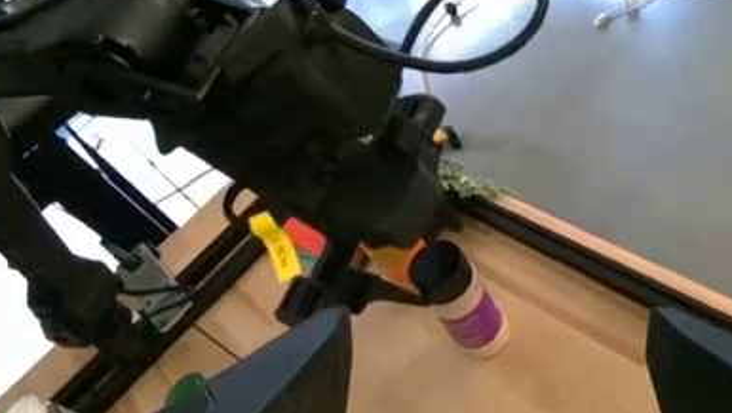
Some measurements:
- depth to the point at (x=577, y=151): 174 cm
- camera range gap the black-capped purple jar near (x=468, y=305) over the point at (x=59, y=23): 13 cm
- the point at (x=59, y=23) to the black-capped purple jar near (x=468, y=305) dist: 33 cm
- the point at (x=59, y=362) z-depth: 87 cm
